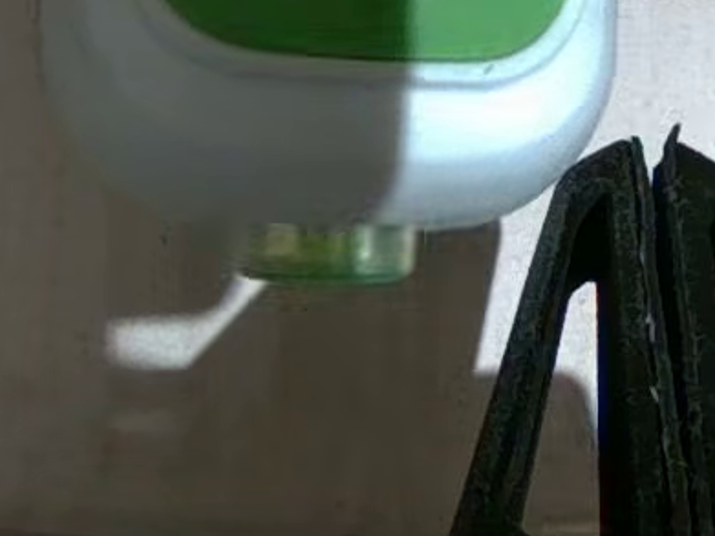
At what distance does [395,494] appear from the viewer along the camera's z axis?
0.606 feet

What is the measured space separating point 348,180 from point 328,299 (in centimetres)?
8.2

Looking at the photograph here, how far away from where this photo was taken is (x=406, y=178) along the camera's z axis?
3.97 inches

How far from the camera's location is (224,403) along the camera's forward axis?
0.593ft

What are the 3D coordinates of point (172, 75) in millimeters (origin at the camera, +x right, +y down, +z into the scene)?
(-14, -15, 95)

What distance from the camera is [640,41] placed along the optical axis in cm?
18.8

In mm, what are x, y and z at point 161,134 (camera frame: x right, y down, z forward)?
(-15, -11, 98)

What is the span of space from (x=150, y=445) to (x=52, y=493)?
1.5 cm

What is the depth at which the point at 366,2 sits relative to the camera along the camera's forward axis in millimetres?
96

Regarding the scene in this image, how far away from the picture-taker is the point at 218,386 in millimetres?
181

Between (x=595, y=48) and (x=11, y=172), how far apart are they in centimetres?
10.1

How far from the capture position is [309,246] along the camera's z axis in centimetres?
11.1

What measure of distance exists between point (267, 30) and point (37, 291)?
0.303 feet

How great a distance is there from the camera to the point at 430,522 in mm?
186

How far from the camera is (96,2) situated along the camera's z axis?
3.74 inches

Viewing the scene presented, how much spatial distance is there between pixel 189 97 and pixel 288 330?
0.290ft

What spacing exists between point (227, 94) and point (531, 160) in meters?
0.03

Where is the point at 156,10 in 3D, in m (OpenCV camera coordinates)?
(-0.015, -0.020, 0.094)
